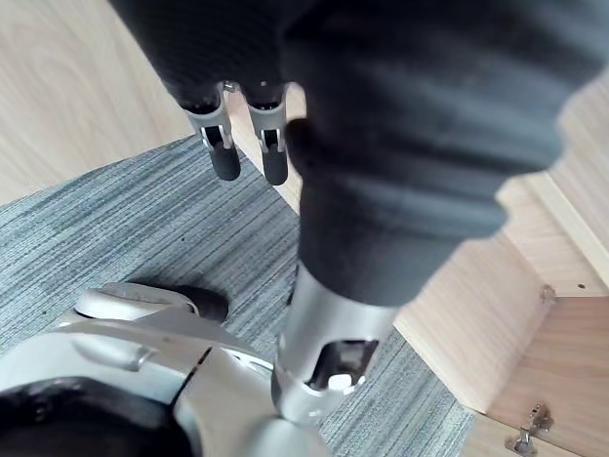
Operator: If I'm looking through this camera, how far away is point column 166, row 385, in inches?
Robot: 4.0 in, roughly.
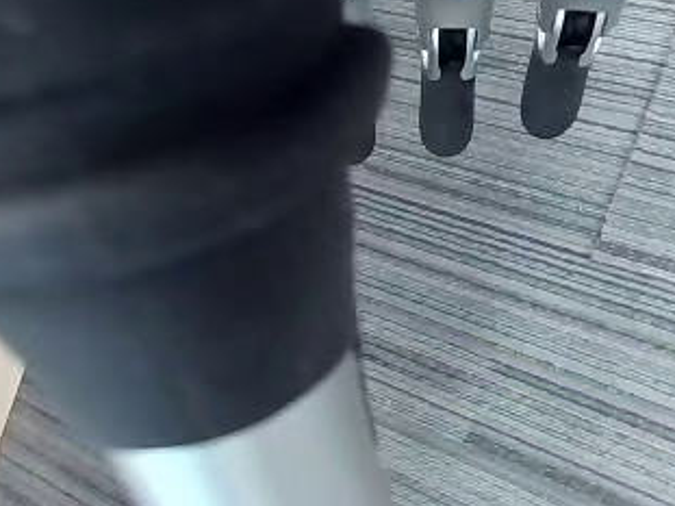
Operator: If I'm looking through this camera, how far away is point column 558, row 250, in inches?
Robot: 23.0 in, roughly.
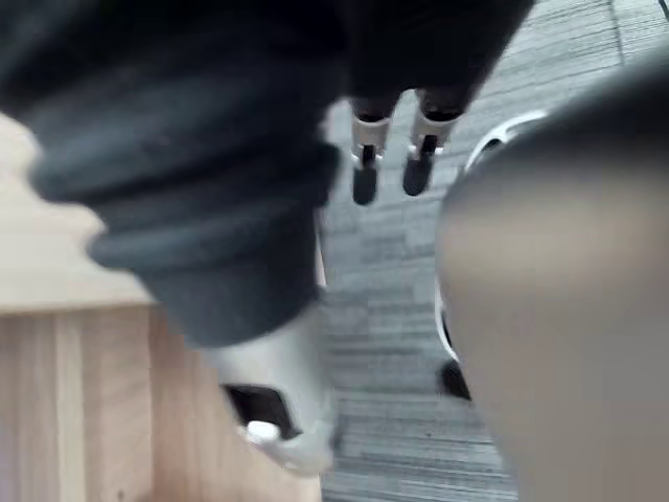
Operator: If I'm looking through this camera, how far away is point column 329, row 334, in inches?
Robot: 25.2 in, roughly.
